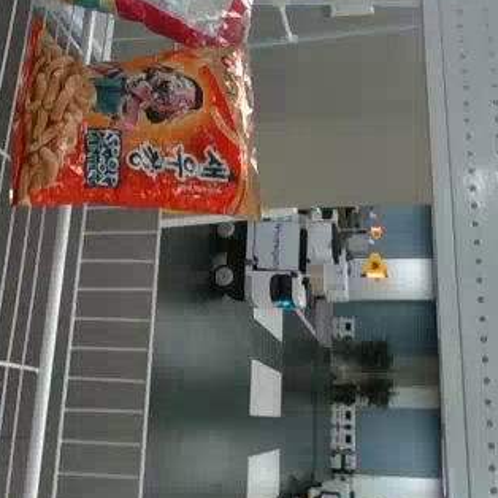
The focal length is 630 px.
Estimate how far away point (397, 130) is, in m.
1.753
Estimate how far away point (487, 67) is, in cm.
56.0
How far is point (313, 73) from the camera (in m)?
1.734
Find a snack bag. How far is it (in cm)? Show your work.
Location: (145, 132)
Edge pixels: (18, 113), (249, 124)
Size in the image = sqrt((249 - 18)**2 + (124 - 113)**2) = 231 px
True size ~ 20.1 cm
Distance = focal length * true size / size in the image = 630 * 20.1 / 231 = 54.8 cm
